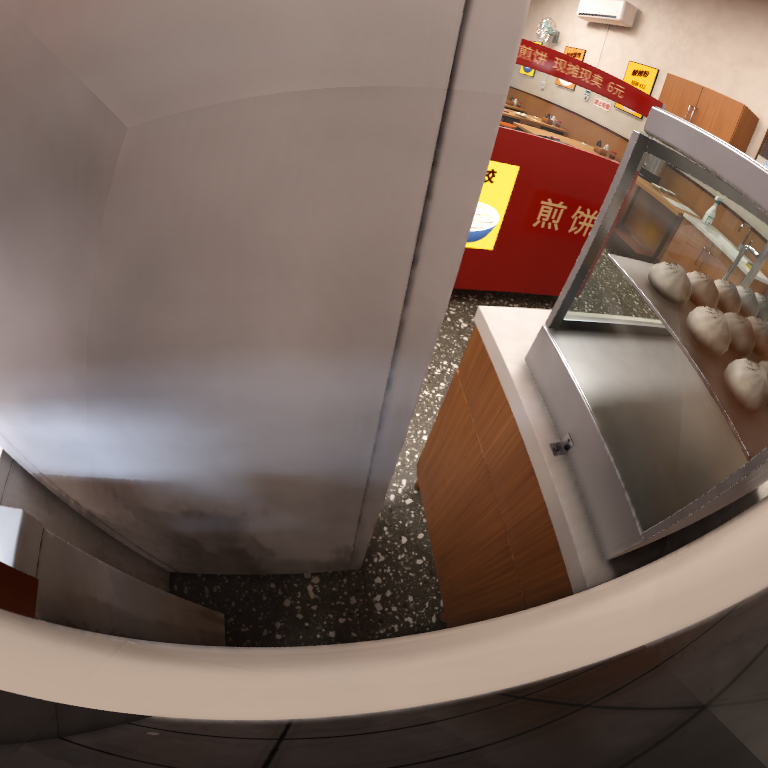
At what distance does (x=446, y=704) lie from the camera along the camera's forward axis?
0.41 meters

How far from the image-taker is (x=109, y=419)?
35.5 centimetres

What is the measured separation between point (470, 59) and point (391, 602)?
4.134ft

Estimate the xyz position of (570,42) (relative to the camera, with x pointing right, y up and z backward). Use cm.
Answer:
(244.5, 447.7, -309.0)

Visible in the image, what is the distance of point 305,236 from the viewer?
0.24 meters

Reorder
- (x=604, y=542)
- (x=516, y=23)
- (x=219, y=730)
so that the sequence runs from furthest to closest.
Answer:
(x=604, y=542) → (x=219, y=730) → (x=516, y=23)

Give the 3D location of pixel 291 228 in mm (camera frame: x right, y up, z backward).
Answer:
(-61, 103, -232)

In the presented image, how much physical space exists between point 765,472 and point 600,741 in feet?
1.29

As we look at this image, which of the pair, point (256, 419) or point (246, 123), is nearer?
point (246, 123)

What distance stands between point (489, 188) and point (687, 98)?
248.8 cm

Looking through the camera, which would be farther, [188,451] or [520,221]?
[520,221]

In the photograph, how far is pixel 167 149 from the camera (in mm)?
170

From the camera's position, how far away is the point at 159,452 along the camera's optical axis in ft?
1.38

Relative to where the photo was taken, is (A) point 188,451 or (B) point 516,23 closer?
(B) point 516,23

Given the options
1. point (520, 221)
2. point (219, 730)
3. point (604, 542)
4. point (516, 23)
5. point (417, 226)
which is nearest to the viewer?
point (516, 23)

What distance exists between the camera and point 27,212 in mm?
164

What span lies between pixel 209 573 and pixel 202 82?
48.29 inches

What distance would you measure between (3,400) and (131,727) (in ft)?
1.38

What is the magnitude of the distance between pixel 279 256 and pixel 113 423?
0.30 m

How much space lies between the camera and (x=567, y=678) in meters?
0.36

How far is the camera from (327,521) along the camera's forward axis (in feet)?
2.23

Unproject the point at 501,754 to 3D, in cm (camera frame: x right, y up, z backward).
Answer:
(9.1, -28.8, -18.4)

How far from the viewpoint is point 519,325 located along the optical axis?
0.72 m
